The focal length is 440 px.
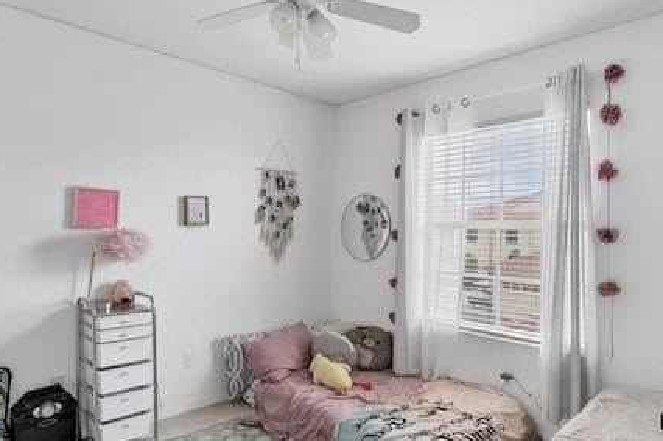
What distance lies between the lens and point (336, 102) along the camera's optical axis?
4.24m

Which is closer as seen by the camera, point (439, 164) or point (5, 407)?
point (5, 407)

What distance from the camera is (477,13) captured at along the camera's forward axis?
242 cm

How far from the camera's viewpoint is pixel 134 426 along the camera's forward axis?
2.72 metres

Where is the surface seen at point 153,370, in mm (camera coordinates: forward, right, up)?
(2799, -1086, -932)

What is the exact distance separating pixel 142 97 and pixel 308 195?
153 centimetres

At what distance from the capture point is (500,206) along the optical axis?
2961mm

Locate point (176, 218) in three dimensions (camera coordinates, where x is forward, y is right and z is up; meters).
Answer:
(3.37, -1.11, 0.00)

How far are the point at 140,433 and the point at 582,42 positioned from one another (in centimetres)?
357

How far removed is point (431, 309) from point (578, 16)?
82.2 inches

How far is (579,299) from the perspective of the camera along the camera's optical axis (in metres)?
2.38

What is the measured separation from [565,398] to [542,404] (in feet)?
0.53

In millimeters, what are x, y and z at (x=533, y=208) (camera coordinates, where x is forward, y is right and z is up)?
(2787, 1333, 80)

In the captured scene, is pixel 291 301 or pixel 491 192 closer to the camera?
pixel 491 192

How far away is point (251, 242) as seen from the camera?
12.3 ft

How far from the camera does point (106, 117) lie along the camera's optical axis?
3.08 m

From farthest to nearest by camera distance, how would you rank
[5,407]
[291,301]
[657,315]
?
[291,301] → [5,407] → [657,315]

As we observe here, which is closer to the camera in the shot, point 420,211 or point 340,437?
point 340,437

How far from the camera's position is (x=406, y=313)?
3.33 meters

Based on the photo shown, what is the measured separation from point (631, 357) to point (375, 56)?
2470 millimetres

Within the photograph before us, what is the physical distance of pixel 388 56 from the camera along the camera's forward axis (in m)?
3.09

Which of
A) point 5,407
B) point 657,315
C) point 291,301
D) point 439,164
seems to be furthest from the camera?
point 291,301

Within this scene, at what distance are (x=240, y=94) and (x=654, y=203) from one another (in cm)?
301
